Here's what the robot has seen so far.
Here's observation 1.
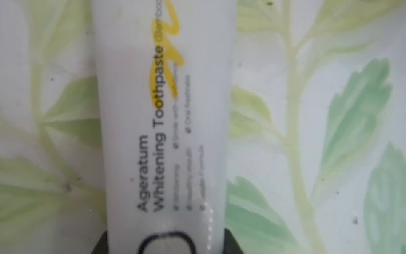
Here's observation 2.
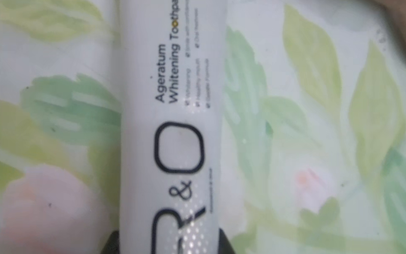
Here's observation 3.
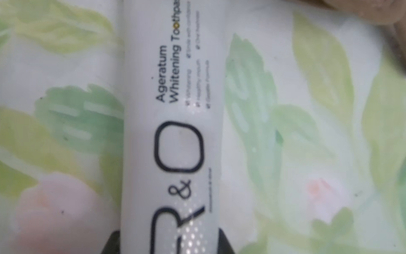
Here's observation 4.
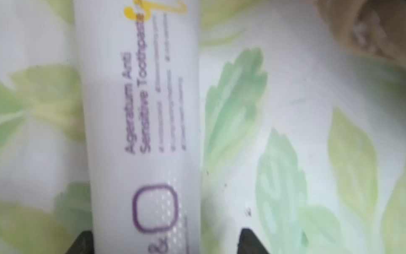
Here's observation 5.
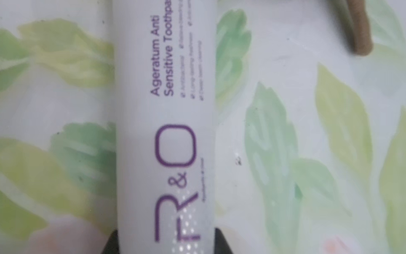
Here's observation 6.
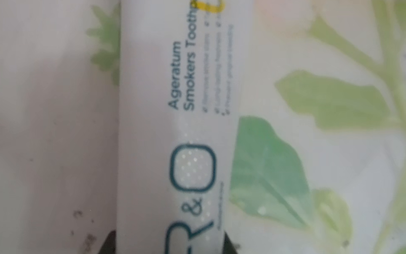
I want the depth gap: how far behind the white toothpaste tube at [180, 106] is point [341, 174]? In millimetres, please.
approximately 40 millimetres
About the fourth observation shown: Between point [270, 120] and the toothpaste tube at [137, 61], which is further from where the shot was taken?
point [270, 120]
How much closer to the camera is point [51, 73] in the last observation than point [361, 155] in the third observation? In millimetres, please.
33 millimetres
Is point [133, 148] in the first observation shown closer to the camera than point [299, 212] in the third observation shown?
yes
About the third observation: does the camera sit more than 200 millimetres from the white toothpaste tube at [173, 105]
no
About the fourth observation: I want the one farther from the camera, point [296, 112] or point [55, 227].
point [296, 112]
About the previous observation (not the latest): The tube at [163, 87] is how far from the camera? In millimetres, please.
approximately 89 millimetres
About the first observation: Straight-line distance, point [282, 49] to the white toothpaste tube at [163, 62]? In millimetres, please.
approximately 42 millimetres
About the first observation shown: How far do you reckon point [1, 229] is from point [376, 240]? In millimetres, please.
approximately 133 millimetres
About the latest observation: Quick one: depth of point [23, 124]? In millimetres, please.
approximately 89 millimetres
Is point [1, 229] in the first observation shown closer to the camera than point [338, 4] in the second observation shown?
yes
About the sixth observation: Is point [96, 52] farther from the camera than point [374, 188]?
no
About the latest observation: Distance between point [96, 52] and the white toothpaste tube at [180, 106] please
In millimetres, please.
approximately 39 millimetres
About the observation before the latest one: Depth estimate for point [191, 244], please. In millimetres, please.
approximately 85 millimetres
